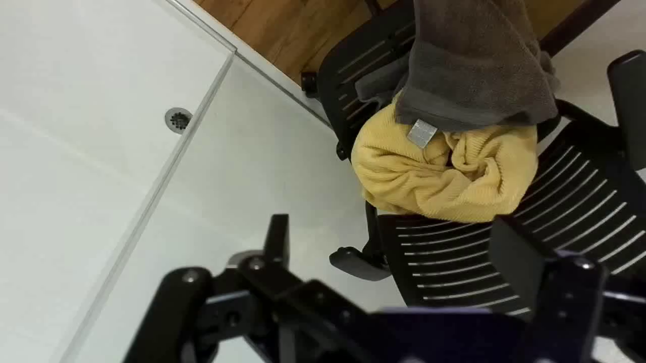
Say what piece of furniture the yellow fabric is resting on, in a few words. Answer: On a black chair.
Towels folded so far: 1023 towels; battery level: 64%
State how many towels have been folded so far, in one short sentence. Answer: So far, 1023 towels have been folded.
Depth to the yellow cloth at (434, 187), please. Answer: 85.1 centimetres
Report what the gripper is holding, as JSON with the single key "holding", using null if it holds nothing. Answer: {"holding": null}
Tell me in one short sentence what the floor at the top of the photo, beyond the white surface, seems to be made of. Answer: It seems to be made of wood, or something with a wood look.
